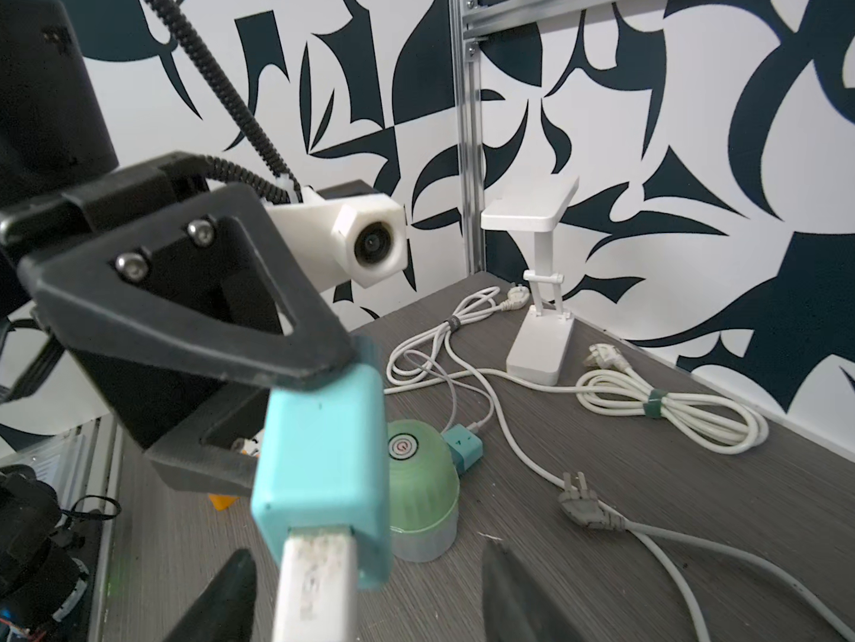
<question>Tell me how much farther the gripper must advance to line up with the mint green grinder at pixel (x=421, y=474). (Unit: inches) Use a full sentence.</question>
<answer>Along the tool axis, the mint green grinder at pixel (x=421, y=474) sits beyond the tool tip by 7.2 in.</answer>
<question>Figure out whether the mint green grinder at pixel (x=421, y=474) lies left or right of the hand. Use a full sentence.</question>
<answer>Relative to my fingers, the mint green grinder at pixel (x=421, y=474) is on my right.</answer>
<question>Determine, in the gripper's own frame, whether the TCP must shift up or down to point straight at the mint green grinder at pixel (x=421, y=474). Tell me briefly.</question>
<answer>Go down.</answer>
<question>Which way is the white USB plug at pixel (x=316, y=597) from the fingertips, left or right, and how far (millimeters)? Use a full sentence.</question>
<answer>The side offset from the fingertips to the white USB plug at pixel (x=316, y=597) works out to 11 mm to the left.</answer>
